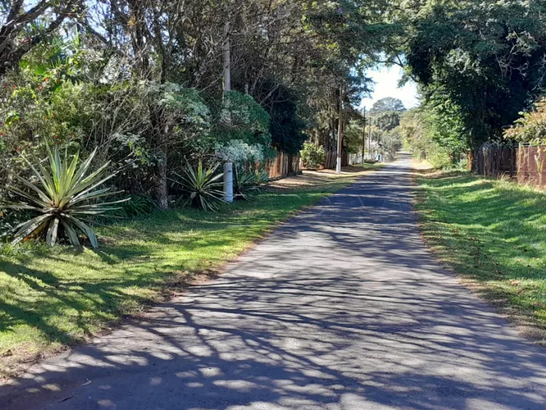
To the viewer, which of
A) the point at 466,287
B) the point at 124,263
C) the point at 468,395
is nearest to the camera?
the point at 468,395

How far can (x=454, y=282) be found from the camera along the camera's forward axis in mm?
8163

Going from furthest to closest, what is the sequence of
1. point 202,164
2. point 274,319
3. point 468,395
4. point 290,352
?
point 202,164 > point 274,319 > point 290,352 > point 468,395

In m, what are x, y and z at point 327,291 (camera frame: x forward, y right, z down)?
(7.62, 0.67, 1.07)

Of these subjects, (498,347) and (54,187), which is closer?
(498,347)

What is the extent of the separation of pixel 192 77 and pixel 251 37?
9.50ft

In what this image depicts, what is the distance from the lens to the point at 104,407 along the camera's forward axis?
4.38 m

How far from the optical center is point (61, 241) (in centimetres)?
1093

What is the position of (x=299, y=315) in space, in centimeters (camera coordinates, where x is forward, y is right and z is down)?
(655, 29, 117)

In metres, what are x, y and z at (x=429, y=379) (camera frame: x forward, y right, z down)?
(4.66, 1.20, 1.33)

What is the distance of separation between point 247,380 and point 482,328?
8.43 ft

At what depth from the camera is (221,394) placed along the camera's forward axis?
4.51 metres

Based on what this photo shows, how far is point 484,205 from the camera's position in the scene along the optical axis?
18.3m

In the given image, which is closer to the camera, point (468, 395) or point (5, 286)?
point (468, 395)

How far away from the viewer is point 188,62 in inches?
707

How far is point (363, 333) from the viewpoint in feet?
19.2

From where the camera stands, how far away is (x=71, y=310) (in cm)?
687

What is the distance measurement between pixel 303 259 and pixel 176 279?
226cm

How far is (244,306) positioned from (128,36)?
33.4 ft

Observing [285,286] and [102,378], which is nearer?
[102,378]

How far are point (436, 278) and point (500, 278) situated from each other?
0.92m

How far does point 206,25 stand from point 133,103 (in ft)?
12.6

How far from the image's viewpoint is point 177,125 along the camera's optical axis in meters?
16.1
